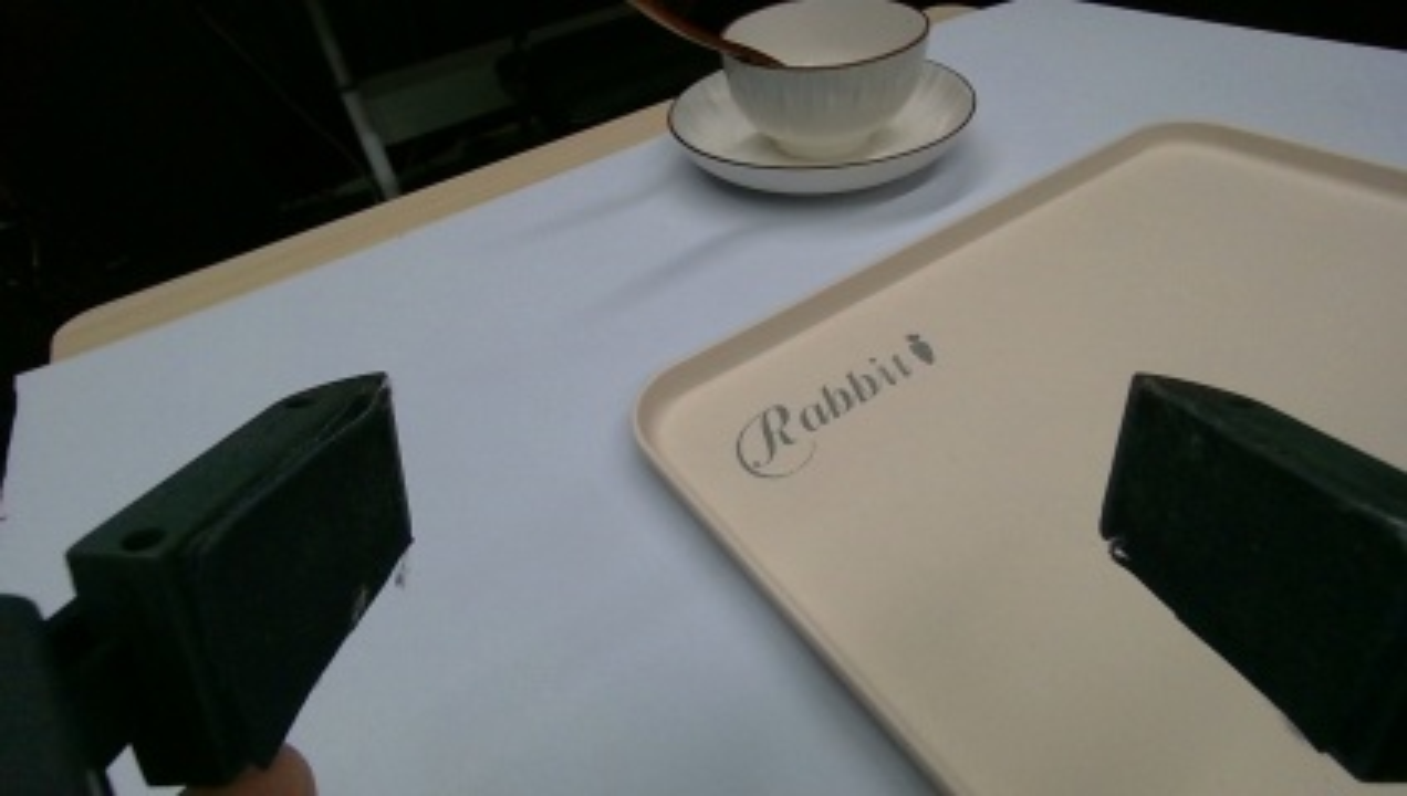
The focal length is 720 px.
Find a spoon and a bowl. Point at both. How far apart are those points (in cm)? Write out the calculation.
Spoon: at (695, 34), depth ≈ 35.1 cm
Bowl: at (817, 104), depth ≈ 37.7 cm
Gap across the image ≈ 6.8 cm
Depth gap = 37.7 − 35.1 = 2.6 cm
Straight-line distance = √(gap across the image² + depth gap²) = √(6.8² + 2.6²) = 7.3 cm
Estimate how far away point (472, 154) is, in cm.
201.1
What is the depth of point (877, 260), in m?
0.331
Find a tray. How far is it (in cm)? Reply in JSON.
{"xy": [881, 439], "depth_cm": 26.7}
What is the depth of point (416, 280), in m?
0.388
